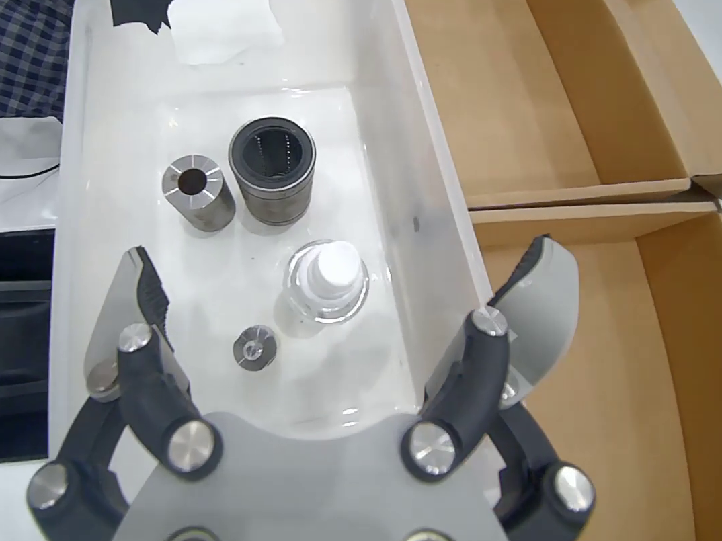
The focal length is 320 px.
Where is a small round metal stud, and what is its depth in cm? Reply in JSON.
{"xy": [255, 347], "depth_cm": 18.0}
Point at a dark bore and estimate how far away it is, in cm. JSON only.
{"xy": [194, 188], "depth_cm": 21.1}
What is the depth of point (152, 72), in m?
0.242
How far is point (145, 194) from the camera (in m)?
0.248
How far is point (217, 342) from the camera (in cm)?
22.5
